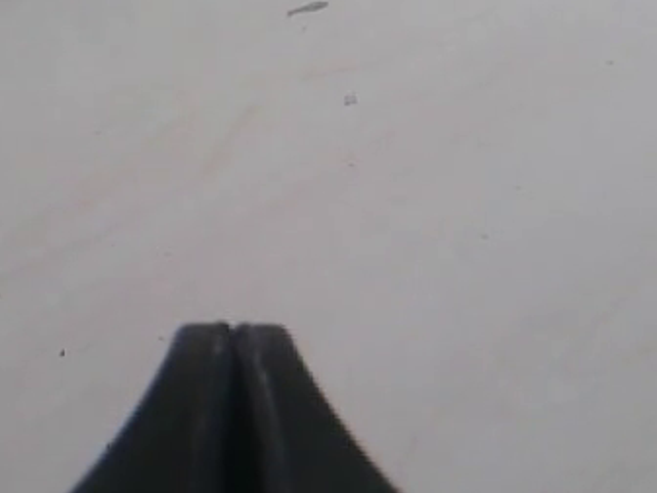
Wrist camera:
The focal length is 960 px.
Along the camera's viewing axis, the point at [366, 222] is 0.305 m out.
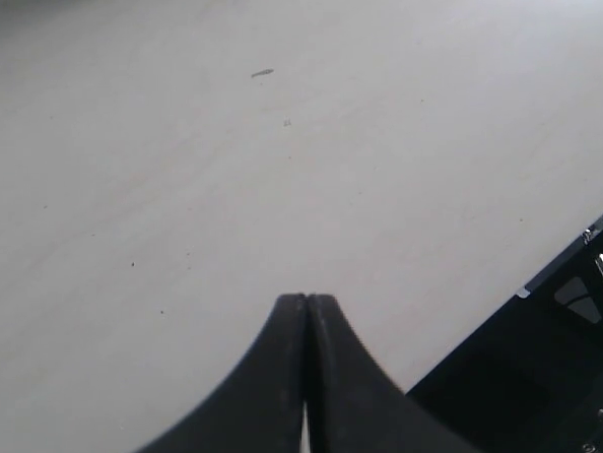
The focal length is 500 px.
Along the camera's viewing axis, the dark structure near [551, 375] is 0.351 m out.
